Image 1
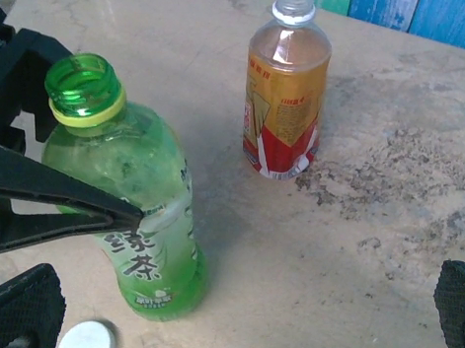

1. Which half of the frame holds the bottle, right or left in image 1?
left
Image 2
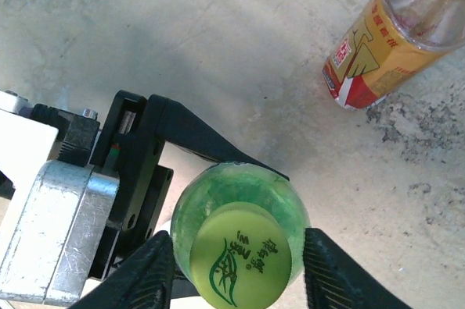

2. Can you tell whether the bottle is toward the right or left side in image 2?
right
